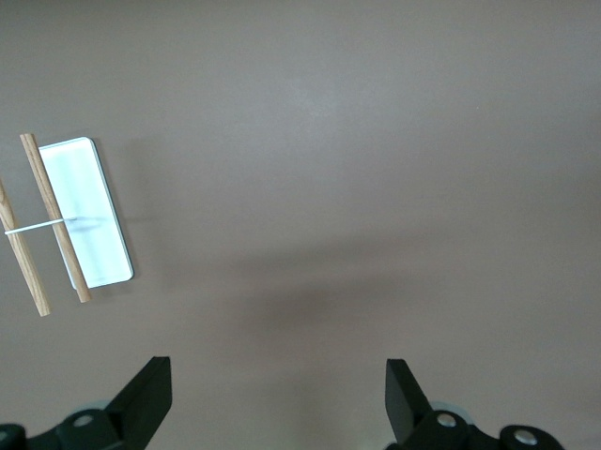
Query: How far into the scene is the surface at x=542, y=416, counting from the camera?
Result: 63.6 cm
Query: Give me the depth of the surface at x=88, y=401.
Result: 65.8 cm
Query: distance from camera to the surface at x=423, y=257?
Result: 59.1 cm
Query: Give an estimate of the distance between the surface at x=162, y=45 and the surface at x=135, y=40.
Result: 4.2 cm
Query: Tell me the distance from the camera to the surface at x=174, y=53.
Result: 54.6 cm
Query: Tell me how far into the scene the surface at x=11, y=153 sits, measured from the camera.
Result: 58.0 cm
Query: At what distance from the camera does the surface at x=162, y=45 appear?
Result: 54.4 cm
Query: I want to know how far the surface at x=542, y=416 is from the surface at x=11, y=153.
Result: 100.0 cm
